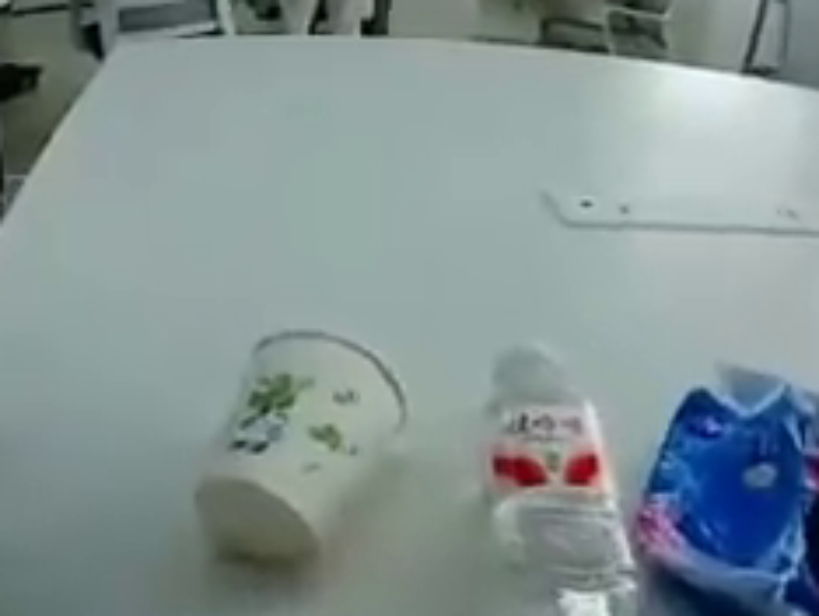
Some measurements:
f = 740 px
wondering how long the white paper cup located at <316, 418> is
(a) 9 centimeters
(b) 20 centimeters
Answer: (a) 9 centimeters
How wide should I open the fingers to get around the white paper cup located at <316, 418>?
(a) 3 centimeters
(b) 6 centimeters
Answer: (b) 6 centimeters
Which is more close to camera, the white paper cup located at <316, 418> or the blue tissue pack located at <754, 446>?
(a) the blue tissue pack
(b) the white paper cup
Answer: (b) the white paper cup
